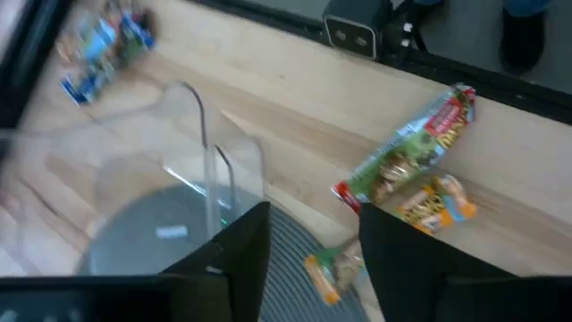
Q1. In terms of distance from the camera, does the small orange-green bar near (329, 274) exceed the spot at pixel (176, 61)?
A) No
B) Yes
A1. A

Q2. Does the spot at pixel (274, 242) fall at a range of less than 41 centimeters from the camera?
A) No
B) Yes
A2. B

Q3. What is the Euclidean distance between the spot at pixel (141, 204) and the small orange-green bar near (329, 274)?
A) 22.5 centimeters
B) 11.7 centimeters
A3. A

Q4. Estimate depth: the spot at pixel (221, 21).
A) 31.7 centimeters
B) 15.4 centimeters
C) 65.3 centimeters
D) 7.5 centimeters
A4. A

